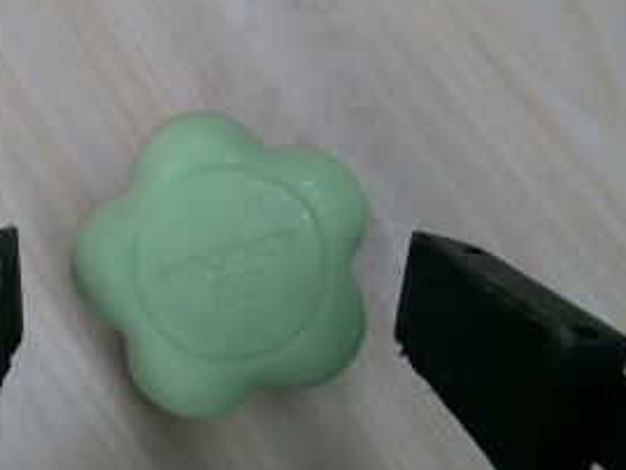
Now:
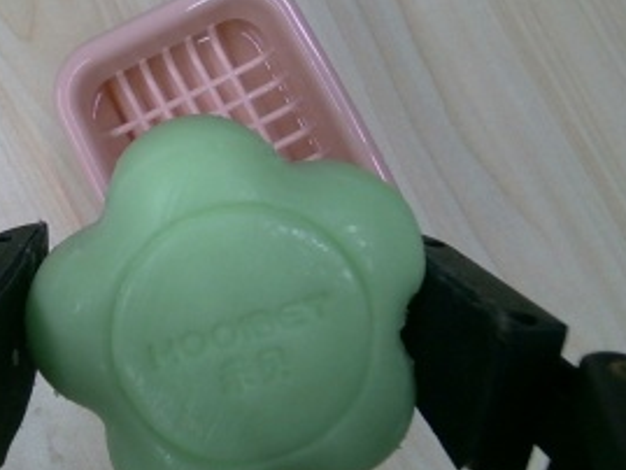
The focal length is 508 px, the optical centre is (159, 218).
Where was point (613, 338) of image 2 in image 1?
out of view
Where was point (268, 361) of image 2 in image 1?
moved
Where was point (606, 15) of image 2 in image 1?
out of view
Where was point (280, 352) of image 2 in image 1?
moved
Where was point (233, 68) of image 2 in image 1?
out of view
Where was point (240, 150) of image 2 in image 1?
moved
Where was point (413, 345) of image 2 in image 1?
on the gripper
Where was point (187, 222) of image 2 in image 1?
moved
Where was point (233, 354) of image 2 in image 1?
moved
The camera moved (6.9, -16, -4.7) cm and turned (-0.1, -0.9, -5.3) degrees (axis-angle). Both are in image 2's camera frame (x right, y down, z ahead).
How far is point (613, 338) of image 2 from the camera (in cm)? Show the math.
In image 1: out of view, so can't triangulate
Depth by eye ≈ 18.6 cm
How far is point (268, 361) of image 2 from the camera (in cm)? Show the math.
In image 1: it moved, so can't triangulate
Depth by eye ≈ 7.0 cm
